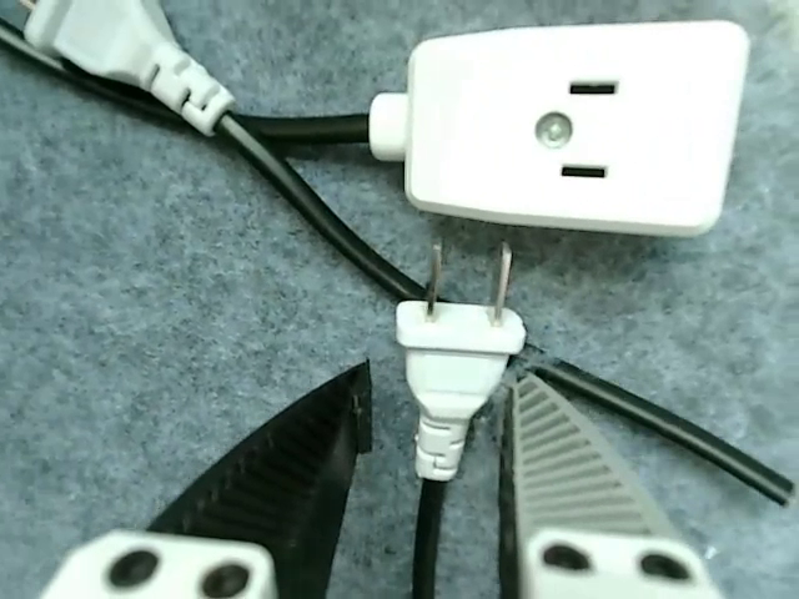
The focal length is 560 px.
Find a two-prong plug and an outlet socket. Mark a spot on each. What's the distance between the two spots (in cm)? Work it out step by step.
Two-prong plug: at (458, 343), depth ~ 12.4 cm
Outlet socket: at (568, 125), depth ~ 10.6 cm
Offset across the image ~ 4.6 cm
Depth offset = 12.4 - 10.6 = 1.8 cm
Straight-line distance = sqrt(offset across the image**2 + depth offset**2) = sqrt(4.6**2 + 1.8**2) = 4.9 cm
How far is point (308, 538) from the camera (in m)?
0.09
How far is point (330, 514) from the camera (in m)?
0.10
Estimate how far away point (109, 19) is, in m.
0.12
